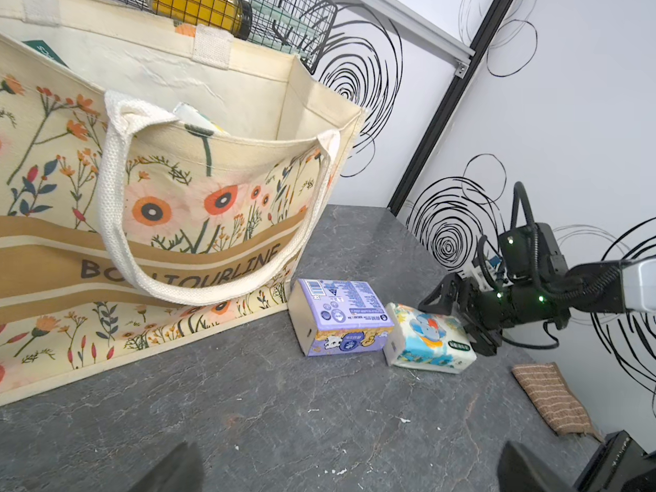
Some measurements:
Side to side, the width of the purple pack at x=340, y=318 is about 6 inches.
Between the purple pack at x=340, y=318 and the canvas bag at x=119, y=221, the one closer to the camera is the canvas bag.
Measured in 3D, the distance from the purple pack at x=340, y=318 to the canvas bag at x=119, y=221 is 13 inches.
